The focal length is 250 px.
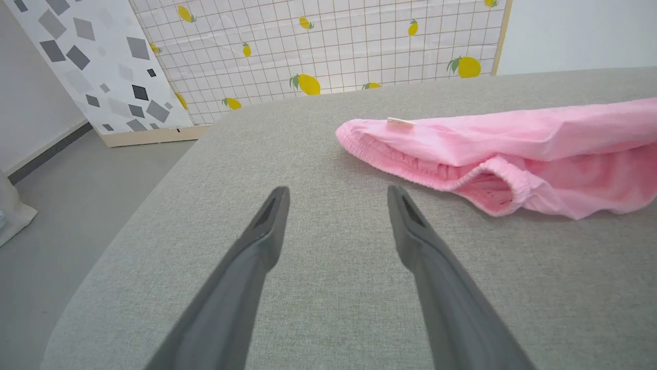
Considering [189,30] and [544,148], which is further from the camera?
[189,30]

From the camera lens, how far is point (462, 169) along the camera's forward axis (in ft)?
0.731

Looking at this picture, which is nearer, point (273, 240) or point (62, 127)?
point (273, 240)

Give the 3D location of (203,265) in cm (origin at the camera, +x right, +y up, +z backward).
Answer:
(-11.6, -8.5, -23.5)

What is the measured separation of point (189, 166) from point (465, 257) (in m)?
0.375

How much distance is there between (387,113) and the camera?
0.372 m

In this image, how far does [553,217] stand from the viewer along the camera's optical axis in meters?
0.206

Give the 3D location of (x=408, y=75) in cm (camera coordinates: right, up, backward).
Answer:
(30.6, 37.3, -93.5)

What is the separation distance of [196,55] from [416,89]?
888 millimetres

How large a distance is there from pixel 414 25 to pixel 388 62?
13.9cm

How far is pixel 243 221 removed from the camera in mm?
263

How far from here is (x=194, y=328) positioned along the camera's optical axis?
2.12 inches

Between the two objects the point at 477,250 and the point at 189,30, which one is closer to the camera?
the point at 477,250

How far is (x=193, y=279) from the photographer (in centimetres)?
22.6

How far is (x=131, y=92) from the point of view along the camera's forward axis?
1080 millimetres

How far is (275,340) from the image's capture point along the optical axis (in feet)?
0.596

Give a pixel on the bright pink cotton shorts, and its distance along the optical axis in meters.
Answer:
[539, 133], 0.192 meters

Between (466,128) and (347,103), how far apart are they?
9.23 inches
